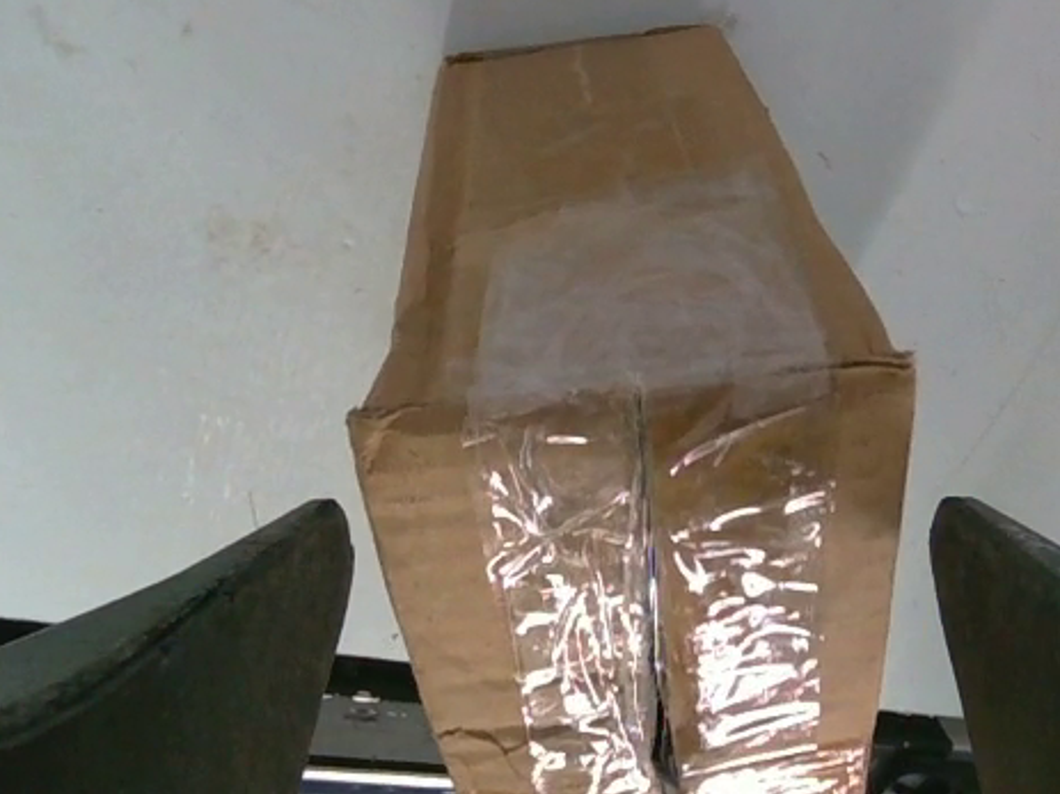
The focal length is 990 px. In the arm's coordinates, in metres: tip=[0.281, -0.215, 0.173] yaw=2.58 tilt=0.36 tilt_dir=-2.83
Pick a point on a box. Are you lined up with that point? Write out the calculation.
Box: at (630, 424)
Spot straight below the gripper: (638, 519)
Error right in the image ~ -0.002 m
Error up in the image ~ 0.018 m
Image right, in the arm's axes = (cos(yaw), sin(yaw)) = (cos(2.58), sin(2.58)) = (-0.846, 0.533)
Image up, in the arm's axes = (-sin(yaw), cos(yaw)) = (-0.533, -0.846)
Move = error right * image right + error up * image up = -0.002 * (-0.846, 0.533) + 0.018 * (-0.533, -0.846) = (-0.008, -0.016) m
New position = tip + move = (0.281, -0.215) + (-0.008, -0.016) = (0.273, -0.231) m
Length of the move = sqrt((-0.008)**2 + (-0.016)**2) = 0.018 m
Lined up (within 0.02 m)? 0.018 < 0.02, so yes
